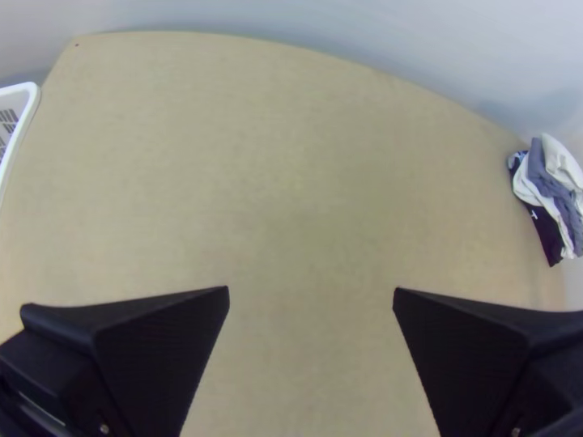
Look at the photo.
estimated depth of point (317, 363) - 277 mm
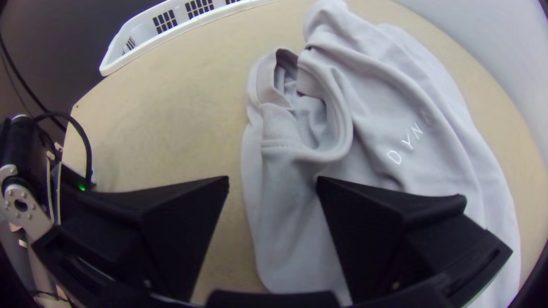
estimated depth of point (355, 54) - 119 mm
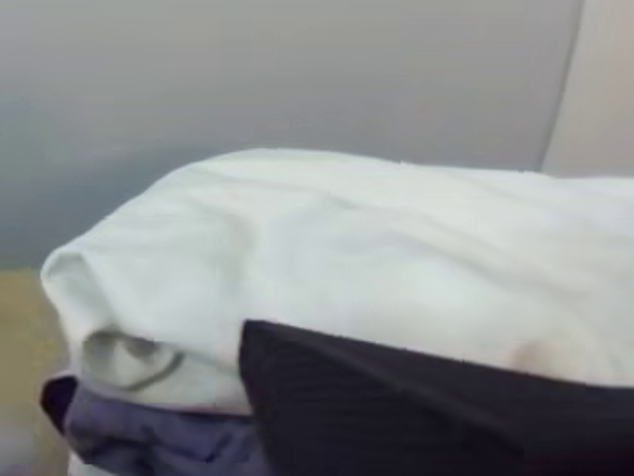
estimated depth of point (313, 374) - 84 mm
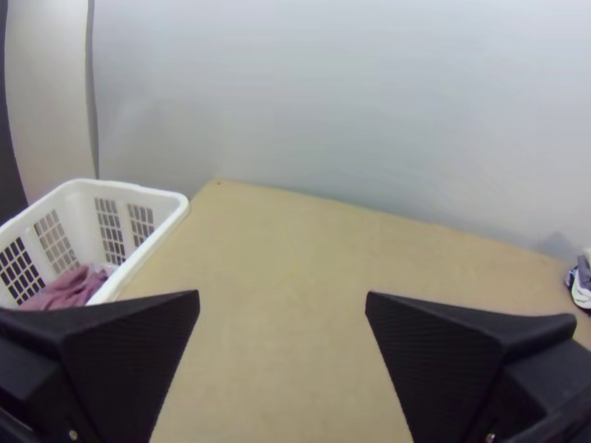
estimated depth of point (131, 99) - 553 mm
